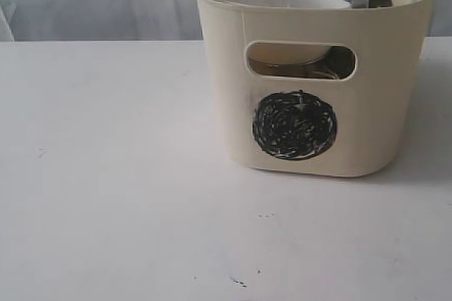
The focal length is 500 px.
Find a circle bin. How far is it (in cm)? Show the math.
Location: (333, 128)
Opposite edges: (212, 79), (413, 79)
Size in the image = 413 - 212 = 201 px
True size ≈ 15.1 cm
Depth = focal length · true size / size in the image = 500 · 15.1 / 201 = 37.6 cm
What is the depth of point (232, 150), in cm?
43.5
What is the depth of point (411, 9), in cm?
32.5
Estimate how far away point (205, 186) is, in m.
0.423
